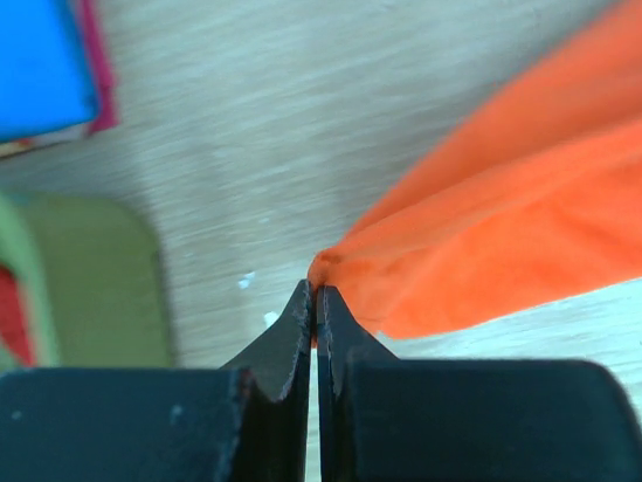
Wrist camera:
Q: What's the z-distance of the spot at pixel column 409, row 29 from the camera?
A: The distance from the camera to the spot at pixel column 409, row 29 is 14.4 inches.
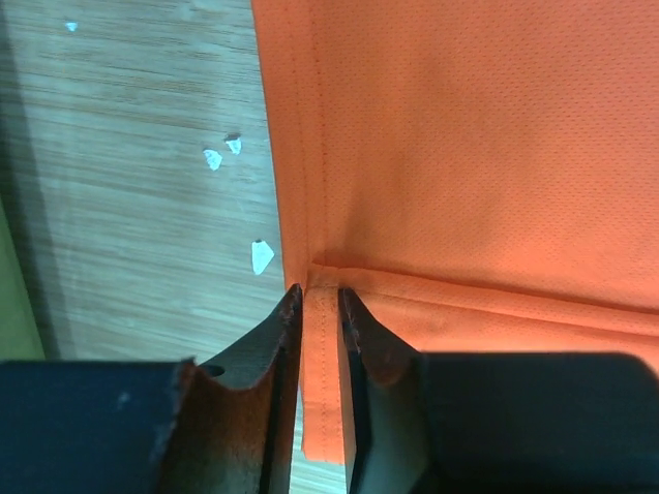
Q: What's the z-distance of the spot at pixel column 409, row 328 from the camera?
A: The distance from the camera to the spot at pixel column 409, row 328 is 6.1 inches.
